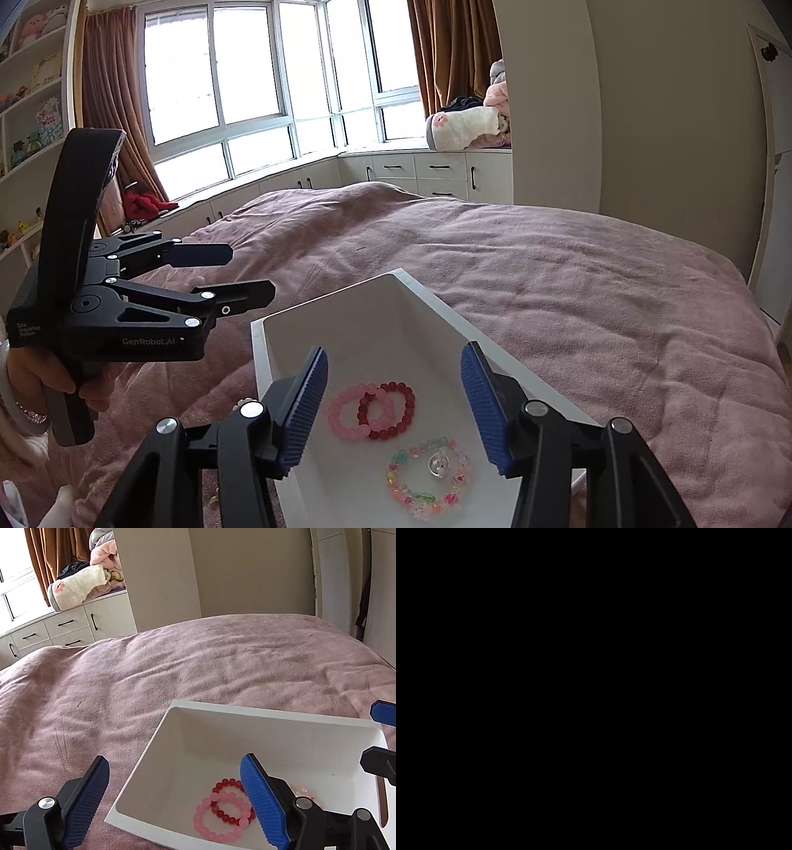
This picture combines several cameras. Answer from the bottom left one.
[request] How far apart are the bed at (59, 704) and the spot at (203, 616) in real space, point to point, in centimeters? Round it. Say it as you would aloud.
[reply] one hundred four centimetres
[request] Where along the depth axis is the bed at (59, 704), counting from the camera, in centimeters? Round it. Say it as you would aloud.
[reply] forty-four centimetres
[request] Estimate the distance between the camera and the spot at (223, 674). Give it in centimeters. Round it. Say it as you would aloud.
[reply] forty-nine centimetres
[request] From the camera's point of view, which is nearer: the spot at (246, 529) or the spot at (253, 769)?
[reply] the spot at (253, 769)
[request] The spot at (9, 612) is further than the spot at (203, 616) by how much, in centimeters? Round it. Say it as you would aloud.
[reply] thirty-eight centimetres
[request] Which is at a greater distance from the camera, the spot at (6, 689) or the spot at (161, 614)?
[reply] the spot at (161, 614)
